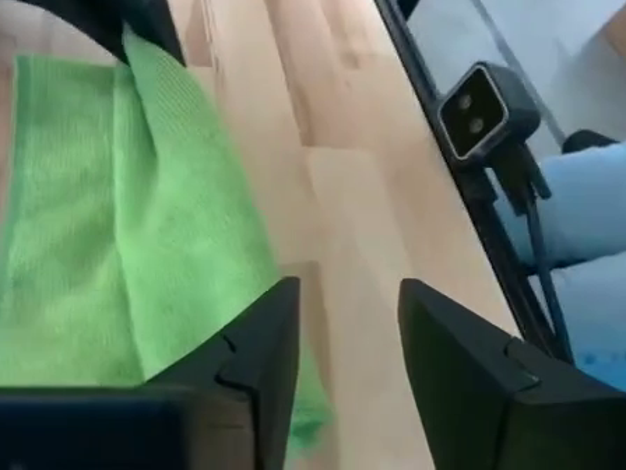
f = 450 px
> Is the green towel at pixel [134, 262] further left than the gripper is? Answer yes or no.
Yes
